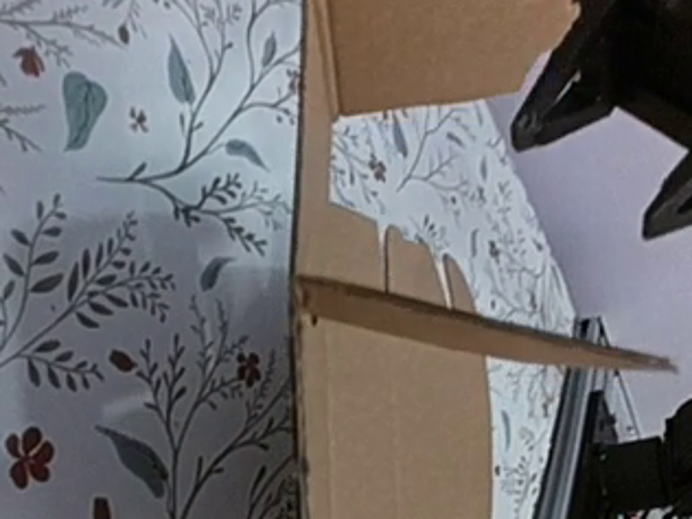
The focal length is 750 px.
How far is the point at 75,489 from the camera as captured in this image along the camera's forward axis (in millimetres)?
198

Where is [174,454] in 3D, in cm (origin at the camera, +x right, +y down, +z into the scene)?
(-5.6, 6.4, 23.5)

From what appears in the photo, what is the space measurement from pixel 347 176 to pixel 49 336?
0.213 m

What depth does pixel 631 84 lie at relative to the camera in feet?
1.041

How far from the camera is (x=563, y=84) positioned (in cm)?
28.8

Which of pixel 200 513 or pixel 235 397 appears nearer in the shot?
pixel 200 513

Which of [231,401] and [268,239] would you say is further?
[268,239]

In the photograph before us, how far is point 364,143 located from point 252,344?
173 millimetres

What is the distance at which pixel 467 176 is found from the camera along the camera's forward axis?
55.2 cm

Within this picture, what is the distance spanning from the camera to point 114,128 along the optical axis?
0.840 ft

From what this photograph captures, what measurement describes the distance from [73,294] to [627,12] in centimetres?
24.7

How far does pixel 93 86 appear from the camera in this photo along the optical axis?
25.3 centimetres

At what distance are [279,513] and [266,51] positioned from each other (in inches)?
8.63

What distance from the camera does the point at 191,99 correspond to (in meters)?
0.299

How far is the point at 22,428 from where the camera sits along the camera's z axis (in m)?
0.190

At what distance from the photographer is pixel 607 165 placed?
2.285 feet

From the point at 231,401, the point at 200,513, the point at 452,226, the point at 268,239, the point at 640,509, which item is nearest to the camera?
the point at 200,513

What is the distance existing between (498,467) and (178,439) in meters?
0.271

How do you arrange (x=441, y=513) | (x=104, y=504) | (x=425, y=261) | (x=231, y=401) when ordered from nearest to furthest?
(x=104, y=504)
(x=231, y=401)
(x=441, y=513)
(x=425, y=261)

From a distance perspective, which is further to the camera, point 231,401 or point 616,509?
point 616,509

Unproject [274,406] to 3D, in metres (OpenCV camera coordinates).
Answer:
(-0.028, 0.057, 0.287)

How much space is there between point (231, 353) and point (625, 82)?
0.210 meters

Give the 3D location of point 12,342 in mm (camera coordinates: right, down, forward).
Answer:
(-94, 22, 196)
